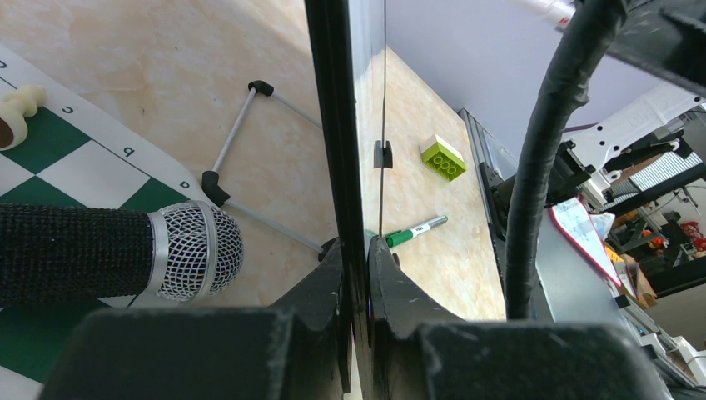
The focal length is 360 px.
Q: With columns numbered from the left edge, is the column shift that would bring the pawn @ x=21, y=104 to the centre negative or positive?
A: Positive.
Q: If this photo were flipped upside down, would the microphone @ x=79, y=253 appear below the pawn @ x=21, y=104?
A: No.
Q: Hit the microphone @ x=79, y=253 sideways toward the farthest side edge of the frame. Which way is that, left or right?
A: Right.
Q: If the pawn @ x=21, y=104 is the target, which direction of camera turn would worsen the aim, left or right?
A: Right.
